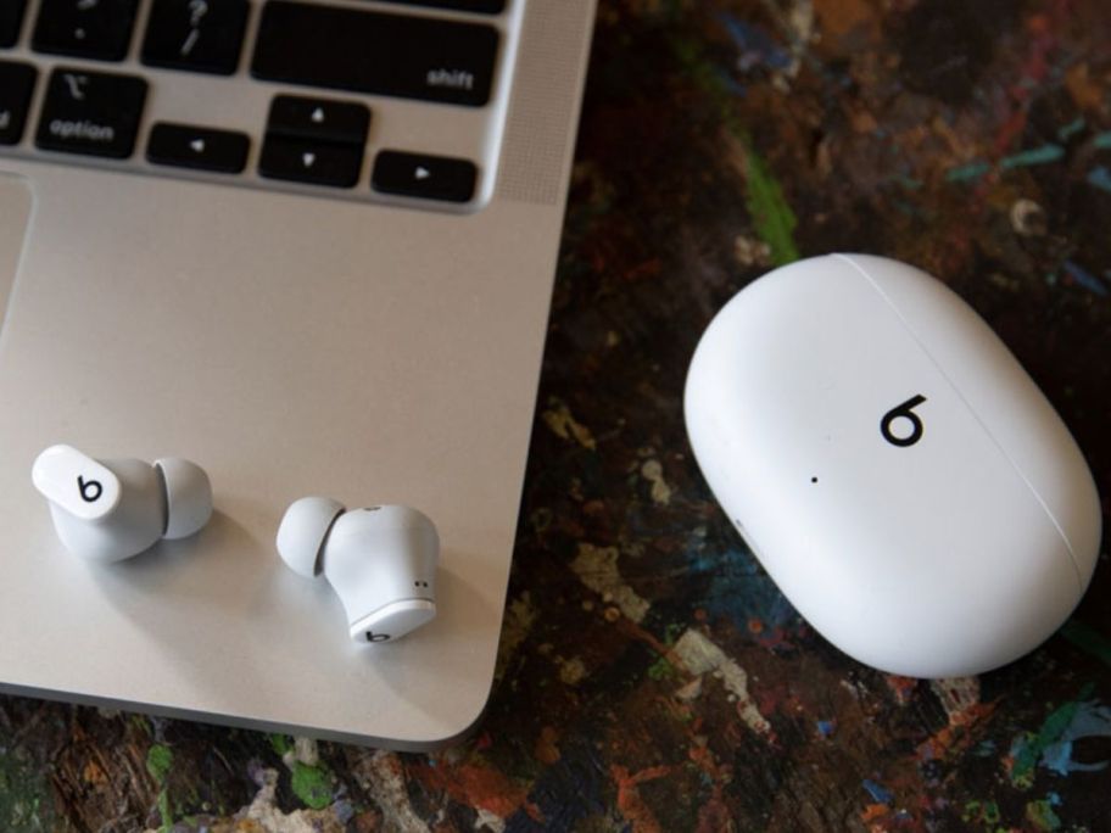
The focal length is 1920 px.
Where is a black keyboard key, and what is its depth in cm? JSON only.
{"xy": [90, 113], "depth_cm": 30.6}
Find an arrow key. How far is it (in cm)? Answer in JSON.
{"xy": [197, 147], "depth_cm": 30.7}
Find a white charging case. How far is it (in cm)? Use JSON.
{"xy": [893, 467], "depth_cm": 27.8}
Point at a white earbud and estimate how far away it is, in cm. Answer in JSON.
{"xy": [121, 502], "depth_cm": 26.9}
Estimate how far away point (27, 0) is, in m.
0.312
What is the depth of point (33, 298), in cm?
30.0
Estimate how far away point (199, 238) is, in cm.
30.5
